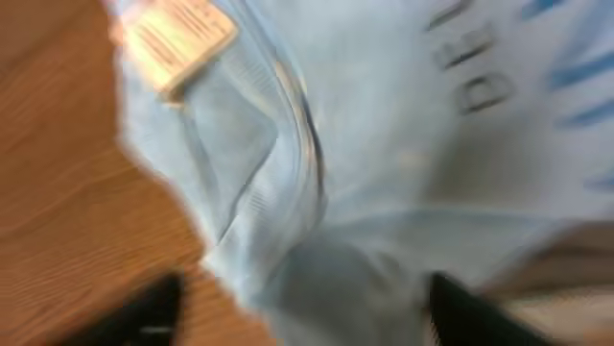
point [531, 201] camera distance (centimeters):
11.7
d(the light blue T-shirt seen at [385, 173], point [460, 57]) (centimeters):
5.1
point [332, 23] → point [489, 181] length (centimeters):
8.2
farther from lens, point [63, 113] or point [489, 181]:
point [63, 113]
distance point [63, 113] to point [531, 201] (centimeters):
39.4
